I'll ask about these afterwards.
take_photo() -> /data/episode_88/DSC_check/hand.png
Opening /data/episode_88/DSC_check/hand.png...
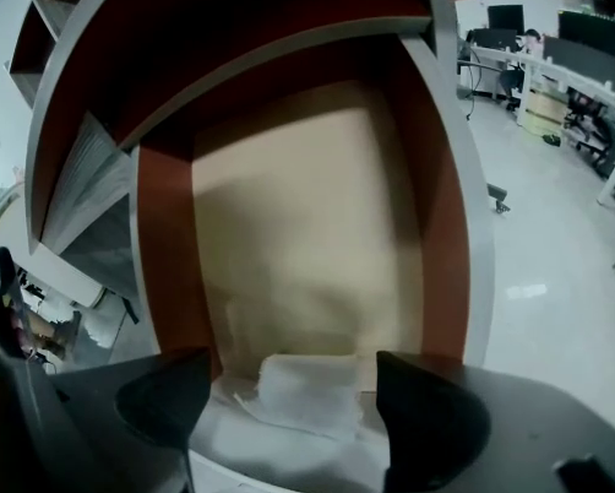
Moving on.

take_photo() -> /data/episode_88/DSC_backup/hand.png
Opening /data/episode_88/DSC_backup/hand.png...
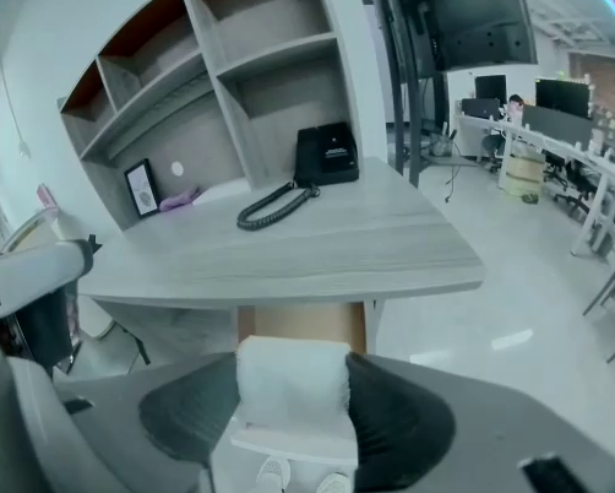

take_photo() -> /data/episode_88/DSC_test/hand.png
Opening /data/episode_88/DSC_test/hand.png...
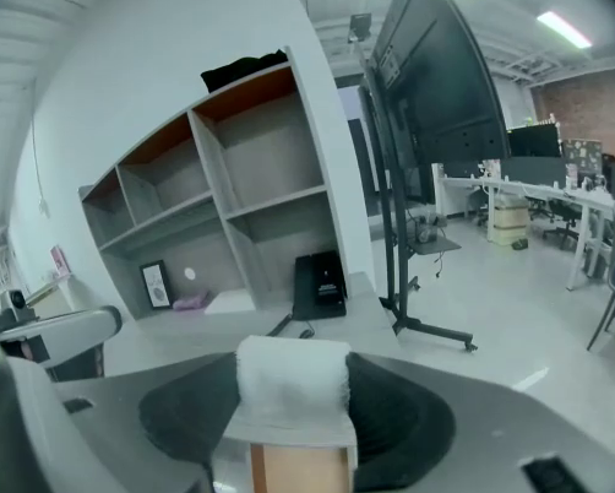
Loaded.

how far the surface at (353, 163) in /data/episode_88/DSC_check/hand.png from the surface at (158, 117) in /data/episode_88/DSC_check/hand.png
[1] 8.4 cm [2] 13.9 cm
2
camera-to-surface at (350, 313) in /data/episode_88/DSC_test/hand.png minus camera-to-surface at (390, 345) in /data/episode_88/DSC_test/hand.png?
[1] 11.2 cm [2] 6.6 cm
1
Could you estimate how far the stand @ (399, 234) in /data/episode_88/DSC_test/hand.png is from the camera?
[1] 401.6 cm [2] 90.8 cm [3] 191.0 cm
2
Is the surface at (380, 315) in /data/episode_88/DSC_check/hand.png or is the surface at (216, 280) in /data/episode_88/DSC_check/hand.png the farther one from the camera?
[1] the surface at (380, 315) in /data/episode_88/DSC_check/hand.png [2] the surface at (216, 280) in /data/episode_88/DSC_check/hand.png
2
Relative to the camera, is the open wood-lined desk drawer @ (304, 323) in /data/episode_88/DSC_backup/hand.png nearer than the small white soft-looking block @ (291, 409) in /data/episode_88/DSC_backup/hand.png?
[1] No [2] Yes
1
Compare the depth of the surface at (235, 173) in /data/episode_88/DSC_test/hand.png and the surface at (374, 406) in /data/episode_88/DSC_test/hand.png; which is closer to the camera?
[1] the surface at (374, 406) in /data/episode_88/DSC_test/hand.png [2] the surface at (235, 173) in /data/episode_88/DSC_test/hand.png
1
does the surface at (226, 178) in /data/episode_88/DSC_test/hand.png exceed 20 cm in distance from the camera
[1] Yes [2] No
1
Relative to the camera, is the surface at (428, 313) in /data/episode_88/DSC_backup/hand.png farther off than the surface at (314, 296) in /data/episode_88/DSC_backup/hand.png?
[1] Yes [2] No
1
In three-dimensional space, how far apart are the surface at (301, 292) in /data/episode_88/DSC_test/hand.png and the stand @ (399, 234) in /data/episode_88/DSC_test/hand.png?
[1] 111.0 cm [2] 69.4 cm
2
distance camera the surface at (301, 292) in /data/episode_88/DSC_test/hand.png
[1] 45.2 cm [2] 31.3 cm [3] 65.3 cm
1
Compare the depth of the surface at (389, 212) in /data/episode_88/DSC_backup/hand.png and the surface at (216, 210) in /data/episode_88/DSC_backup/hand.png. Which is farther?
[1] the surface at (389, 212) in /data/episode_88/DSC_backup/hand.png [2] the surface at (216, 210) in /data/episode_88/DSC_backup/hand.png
2
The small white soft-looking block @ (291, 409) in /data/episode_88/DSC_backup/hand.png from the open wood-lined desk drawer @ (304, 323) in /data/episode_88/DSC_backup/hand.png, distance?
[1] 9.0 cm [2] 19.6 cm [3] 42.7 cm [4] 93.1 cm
2
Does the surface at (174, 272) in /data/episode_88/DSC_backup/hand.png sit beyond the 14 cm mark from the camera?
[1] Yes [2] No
1
